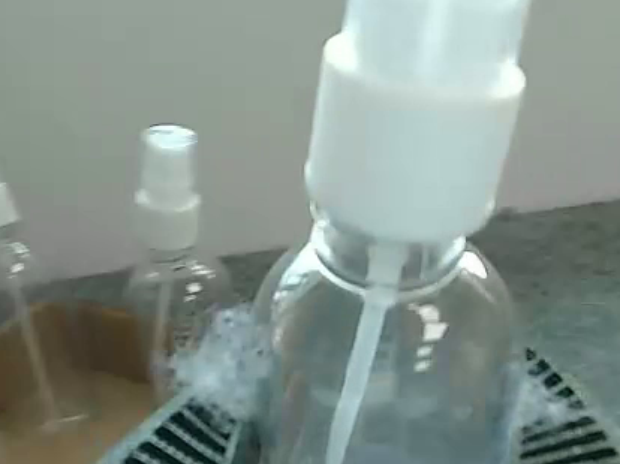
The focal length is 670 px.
In camera coordinates, the spot at 14,443 has a depth of 30.7 cm.
The Euclidean distance from the spot at 298,190 to the spot at 181,232 measures 22.3 cm.
Measured from the camera, the spot at 180,153 is 23.0 cm away.
The distance from the camera to the spot at 181,232 is 24.1 cm.
The distance between the lens and the spot at 205,219 is 45.4 cm.
The actual distance between the spot at 180,153 and the spot at 14,443 is close to 17.1 cm.
